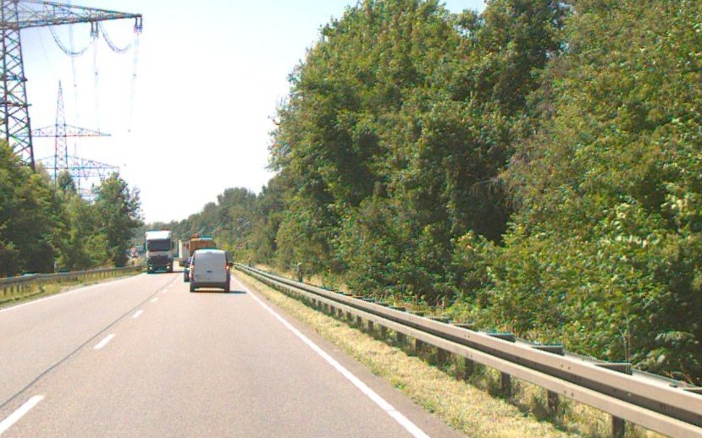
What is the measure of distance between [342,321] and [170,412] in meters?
16.1

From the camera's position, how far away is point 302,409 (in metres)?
13.7

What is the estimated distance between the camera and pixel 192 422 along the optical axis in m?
12.5

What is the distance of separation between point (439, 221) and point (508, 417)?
26890mm

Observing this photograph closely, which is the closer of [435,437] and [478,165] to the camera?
[435,437]

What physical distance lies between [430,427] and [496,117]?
24110mm

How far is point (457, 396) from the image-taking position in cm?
1431

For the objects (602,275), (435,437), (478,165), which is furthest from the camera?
(478,165)

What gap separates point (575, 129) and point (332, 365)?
924 cm

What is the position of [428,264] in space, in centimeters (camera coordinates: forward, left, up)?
(4298, -242, -136)

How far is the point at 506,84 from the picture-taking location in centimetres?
3633

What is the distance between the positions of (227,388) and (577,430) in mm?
5524

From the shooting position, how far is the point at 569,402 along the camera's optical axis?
498 inches

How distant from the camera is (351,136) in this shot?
52598 millimetres

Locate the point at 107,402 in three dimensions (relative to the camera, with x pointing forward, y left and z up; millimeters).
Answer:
(14014, 2517, -1822)

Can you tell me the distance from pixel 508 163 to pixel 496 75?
2455 mm

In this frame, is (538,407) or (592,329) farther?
(592,329)

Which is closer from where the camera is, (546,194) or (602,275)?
(602,275)

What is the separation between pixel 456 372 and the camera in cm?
1682

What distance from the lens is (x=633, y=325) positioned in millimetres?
18112

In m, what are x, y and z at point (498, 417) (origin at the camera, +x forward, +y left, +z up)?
(12.73, -1.35, -1.75)

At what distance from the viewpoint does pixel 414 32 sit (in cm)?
5511

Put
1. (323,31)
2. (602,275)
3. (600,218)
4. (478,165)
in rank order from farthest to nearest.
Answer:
(323,31) → (478,165) → (600,218) → (602,275)
